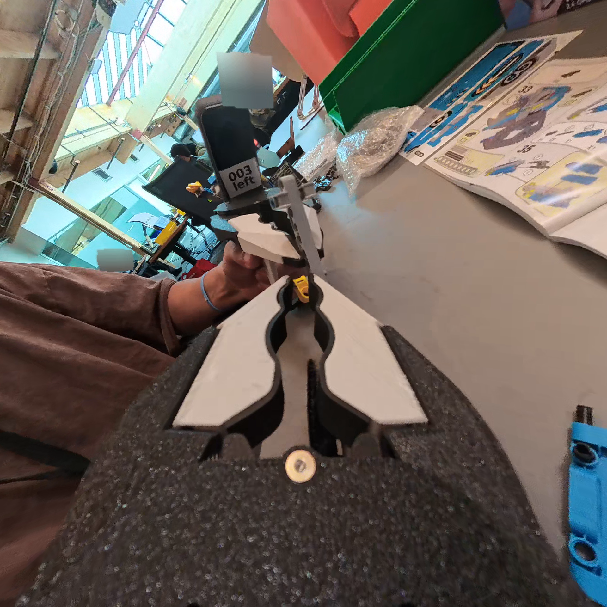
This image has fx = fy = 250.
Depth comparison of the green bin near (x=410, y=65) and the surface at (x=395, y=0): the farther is the surface at (x=395, y=0).
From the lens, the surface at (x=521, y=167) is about 18.4 cm away.
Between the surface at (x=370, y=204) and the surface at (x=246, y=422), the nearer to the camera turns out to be the surface at (x=246, y=422).
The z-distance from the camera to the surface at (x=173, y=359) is 40.7 cm.
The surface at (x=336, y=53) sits 53.2 cm from the camera.
